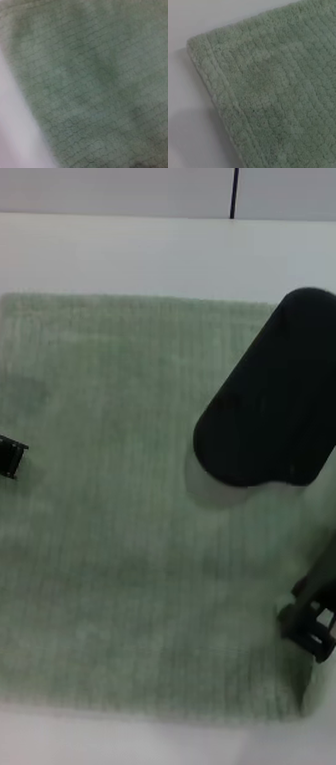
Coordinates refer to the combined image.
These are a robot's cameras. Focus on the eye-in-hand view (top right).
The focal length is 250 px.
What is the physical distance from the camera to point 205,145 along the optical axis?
20.3 cm

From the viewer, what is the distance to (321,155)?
0.659ft

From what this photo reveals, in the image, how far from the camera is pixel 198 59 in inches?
8.99

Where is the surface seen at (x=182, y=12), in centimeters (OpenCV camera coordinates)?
(-7.6, -7.7, 27.1)

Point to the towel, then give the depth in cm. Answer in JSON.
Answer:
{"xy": [289, 105], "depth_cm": 21.8}

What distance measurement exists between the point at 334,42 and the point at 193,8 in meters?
0.15

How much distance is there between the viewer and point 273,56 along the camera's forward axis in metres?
0.24

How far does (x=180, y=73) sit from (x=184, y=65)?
1.0 cm

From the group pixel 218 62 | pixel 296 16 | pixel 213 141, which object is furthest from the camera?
pixel 296 16

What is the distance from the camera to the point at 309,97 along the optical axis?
8.83 inches

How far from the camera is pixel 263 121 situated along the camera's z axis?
0.21m

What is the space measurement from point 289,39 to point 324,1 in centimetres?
6.5

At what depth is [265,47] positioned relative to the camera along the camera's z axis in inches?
9.62

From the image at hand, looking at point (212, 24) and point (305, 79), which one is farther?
point (212, 24)

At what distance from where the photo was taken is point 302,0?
0.27m

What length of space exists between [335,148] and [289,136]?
0.04m

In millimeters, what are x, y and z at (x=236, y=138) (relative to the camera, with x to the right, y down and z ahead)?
(-12, 43, 197)

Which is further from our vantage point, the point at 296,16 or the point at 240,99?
the point at 296,16
